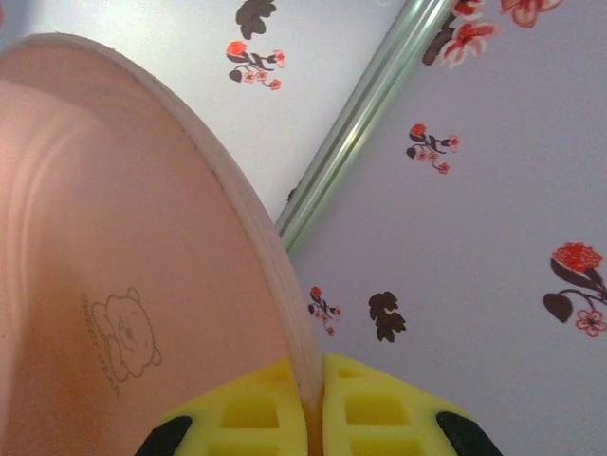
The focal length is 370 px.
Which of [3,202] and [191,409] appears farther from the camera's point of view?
[3,202]

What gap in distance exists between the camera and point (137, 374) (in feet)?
0.475

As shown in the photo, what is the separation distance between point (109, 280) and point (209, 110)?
0.911ft

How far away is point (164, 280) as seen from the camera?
12.3cm

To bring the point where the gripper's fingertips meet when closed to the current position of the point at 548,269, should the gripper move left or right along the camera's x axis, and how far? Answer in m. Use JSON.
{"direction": "right", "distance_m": 0.204}

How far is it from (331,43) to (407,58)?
0.090m

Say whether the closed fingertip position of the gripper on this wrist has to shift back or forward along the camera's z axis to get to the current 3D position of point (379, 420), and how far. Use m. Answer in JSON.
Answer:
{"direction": "back", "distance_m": 0.021}

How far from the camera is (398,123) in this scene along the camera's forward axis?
432mm

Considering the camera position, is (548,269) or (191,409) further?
(548,269)

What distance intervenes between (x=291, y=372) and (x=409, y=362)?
1.168 ft

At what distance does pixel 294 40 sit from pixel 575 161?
280 millimetres

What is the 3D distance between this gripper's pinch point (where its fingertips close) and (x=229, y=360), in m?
0.031

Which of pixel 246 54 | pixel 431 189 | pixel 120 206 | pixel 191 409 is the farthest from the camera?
pixel 431 189

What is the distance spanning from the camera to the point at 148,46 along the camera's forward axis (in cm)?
31.7

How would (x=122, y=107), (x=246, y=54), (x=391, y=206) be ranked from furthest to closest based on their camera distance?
1. (x=391, y=206)
2. (x=246, y=54)
3. (x=122, y=107)

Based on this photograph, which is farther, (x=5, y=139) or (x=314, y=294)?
(x=314, y=294)

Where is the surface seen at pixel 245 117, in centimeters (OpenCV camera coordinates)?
(-6.7, -12.2, 40.4)

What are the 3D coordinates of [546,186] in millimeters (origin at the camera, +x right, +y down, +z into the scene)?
(209, -36, 317)

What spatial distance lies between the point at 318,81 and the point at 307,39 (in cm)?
4.9

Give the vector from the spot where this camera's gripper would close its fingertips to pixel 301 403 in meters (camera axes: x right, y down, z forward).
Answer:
(-0.003, -0.004, -0.025)

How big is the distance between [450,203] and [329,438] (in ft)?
1.177

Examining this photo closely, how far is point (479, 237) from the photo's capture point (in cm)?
35.5

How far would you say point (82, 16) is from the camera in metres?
0.283

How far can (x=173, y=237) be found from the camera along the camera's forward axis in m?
0.115

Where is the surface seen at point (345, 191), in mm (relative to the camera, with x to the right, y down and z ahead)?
(52, -49, 483)

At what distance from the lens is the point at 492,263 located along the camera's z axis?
34.4 cm

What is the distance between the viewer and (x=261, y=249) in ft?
0.221
